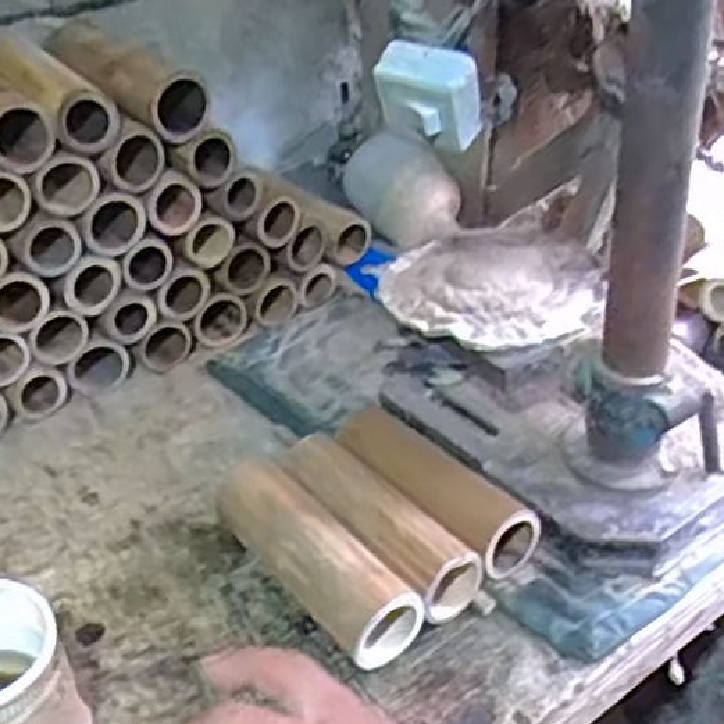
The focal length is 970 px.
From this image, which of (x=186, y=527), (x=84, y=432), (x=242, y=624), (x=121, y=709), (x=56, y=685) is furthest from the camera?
(x=84, y=432)

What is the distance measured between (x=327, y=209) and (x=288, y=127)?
15.5 cm

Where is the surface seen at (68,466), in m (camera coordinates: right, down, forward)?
(-0.250, 0.089, 0.825)

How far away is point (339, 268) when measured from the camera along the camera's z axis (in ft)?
3.30

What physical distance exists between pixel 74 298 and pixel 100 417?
0.11m

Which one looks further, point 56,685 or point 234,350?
point 234,350

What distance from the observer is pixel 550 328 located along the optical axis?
0.71 meters

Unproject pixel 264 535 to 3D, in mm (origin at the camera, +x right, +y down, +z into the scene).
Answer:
(-69, 123, 678)

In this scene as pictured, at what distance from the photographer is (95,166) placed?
2.596 feet

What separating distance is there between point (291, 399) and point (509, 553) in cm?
27.7

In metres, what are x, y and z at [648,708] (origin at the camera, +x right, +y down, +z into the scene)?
(0.326, 0.394, 1.083)

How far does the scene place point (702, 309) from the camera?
94.7cm

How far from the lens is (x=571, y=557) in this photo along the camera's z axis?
0.69m

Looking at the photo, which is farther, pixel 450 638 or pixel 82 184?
pixel 82 184

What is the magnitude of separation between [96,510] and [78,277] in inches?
8.01

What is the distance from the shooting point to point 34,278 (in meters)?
0.81

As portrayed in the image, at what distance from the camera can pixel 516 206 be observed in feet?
3.35

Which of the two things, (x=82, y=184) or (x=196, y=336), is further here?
(x=196, y=336)

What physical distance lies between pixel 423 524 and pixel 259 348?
33.3 centimetres

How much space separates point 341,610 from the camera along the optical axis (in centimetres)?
63.1

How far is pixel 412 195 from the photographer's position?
1019 mm

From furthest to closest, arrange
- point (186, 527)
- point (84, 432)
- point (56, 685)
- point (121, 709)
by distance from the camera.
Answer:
point (84, 432) > point (186, 527) > point (121, 709) > point (56, 685)

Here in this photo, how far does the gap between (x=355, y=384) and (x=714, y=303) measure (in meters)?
0.36
